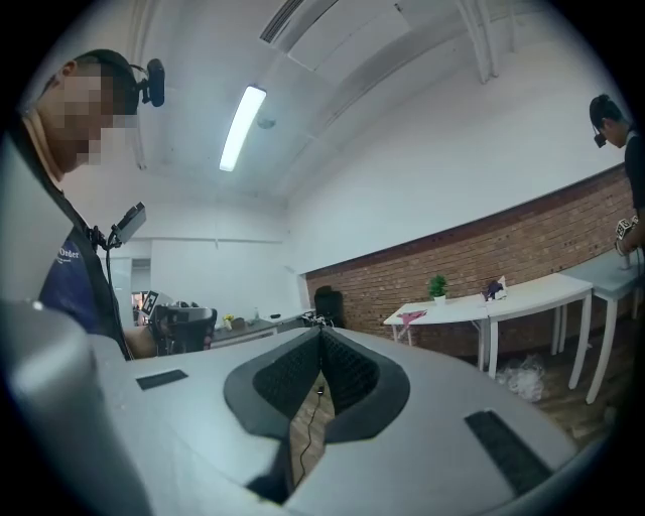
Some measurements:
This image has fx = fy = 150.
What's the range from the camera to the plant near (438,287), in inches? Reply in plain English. The distance between the lens and the plant near (438,287) is 45.3 inches.
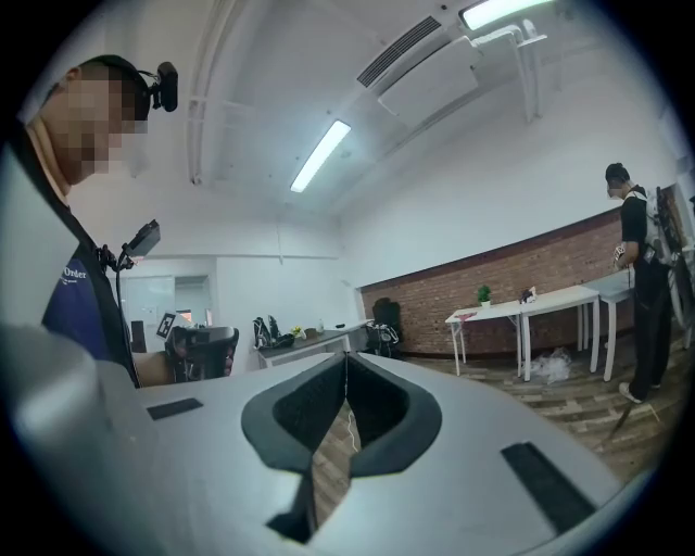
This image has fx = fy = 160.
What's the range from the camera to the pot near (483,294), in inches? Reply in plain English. The distance between the lens and the pot near (483,294) is 63.4 inches.
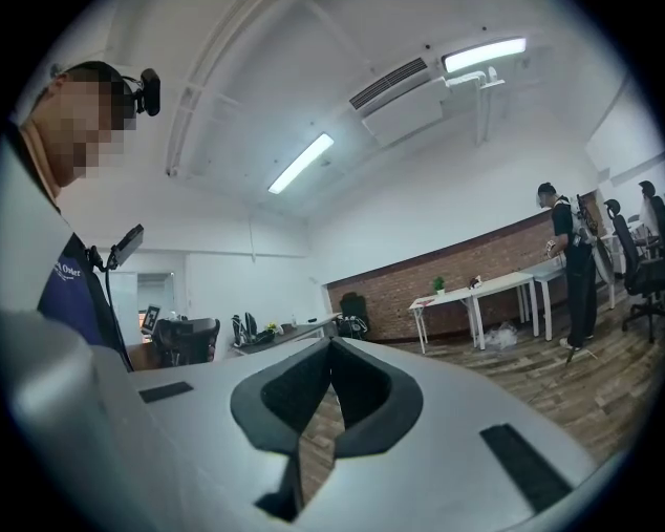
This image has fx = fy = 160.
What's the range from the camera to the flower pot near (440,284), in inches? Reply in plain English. The distance between the lens and the flower pot near (440,284) is 80.4 inches.
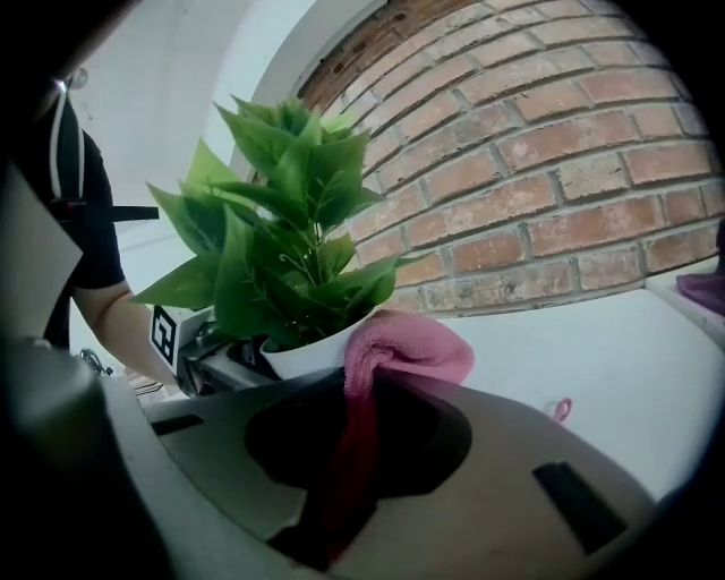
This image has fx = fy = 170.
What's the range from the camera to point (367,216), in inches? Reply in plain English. The distance between the lens and point (367,216) is 13.4 inches.
